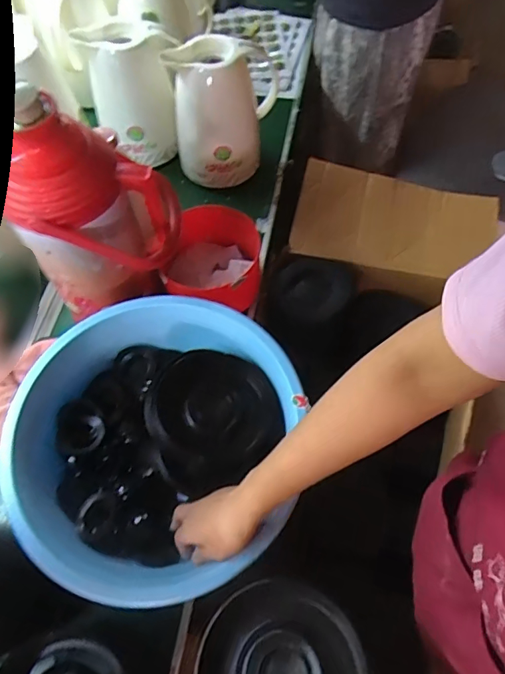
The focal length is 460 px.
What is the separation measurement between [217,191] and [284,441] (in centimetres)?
68.3

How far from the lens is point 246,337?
633mm

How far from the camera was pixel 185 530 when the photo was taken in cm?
52.8

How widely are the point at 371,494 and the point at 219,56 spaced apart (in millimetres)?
847

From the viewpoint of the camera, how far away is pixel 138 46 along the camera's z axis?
0.82 m

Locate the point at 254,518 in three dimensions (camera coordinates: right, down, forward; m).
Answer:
(0.002, 0.182, 0.464)

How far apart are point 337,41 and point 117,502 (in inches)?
45.52

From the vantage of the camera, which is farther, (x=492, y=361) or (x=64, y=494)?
(x=64, y=494)

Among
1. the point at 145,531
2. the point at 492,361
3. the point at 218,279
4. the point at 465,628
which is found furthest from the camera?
the point at 218,279

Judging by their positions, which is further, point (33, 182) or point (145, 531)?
point (145, 531)

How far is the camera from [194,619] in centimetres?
59.9

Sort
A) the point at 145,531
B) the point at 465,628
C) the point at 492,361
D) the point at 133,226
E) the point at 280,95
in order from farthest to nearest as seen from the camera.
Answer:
the point at 280,95 > the point at 133,226 > the point at 145,531 > the point at 465,628 > the point at 492,361

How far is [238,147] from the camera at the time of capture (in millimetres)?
893

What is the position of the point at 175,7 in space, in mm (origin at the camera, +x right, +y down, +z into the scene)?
(-165, -702, 983)

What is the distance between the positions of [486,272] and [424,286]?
1.995 feet

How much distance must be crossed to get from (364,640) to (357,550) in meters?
0.14

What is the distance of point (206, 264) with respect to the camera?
2.709ft

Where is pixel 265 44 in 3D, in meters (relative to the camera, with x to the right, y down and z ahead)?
(0.036, -0.822, 1.293)

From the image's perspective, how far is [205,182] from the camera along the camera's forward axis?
0.94m

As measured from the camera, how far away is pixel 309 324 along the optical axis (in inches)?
32.09

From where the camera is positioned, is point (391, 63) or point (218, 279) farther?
point (391, 63)

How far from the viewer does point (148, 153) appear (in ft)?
3.14

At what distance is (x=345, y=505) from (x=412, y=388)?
56.1 cm
